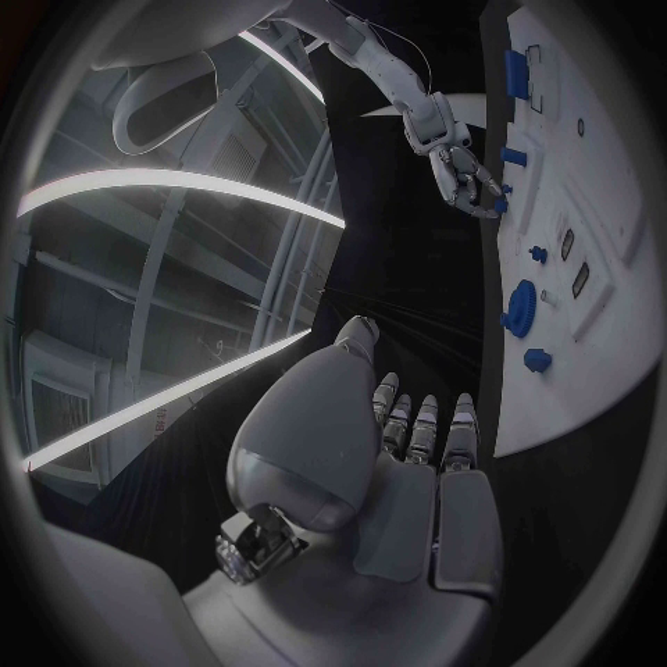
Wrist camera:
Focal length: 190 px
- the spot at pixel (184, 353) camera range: 6 ft
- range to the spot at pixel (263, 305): 7 ft
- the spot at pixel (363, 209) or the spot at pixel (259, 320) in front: the spot at pixel (363, 209)
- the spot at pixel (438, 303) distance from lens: 4 ft
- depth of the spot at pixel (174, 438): 2 ft
